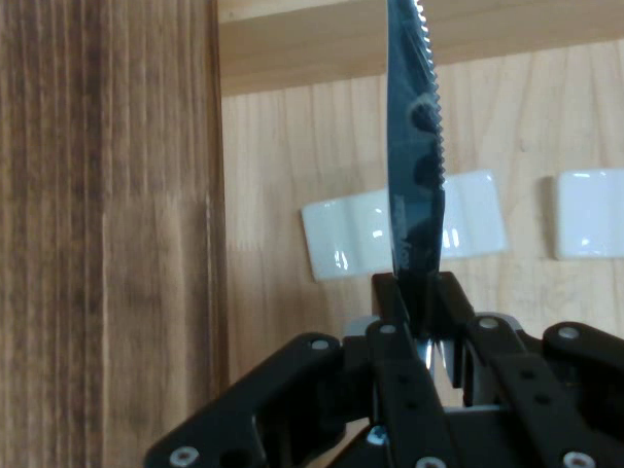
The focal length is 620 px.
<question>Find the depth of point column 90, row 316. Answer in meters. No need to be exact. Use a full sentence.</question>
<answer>Point column 90, row 316 lies at roughly 0.26 meters from the camera.</answer>
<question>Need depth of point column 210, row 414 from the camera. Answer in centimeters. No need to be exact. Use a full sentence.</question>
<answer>In this image, the depth of point column 210, row 414 is roughly 12 centimeters.</answer>
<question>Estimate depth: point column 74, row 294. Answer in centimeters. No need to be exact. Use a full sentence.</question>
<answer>Relative to the camera, point column 74, row 294 sits at a depth of 27 centimeters.</answer>
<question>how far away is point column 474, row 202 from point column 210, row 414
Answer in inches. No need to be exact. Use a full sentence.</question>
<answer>A straight line from point column 210, row 414 to point column 474, row 202 would be 9 inches long.</answer>
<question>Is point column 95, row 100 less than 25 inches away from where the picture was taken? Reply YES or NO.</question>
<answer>YES.</answer>
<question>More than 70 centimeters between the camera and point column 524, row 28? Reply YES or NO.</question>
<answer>NO.</answer>
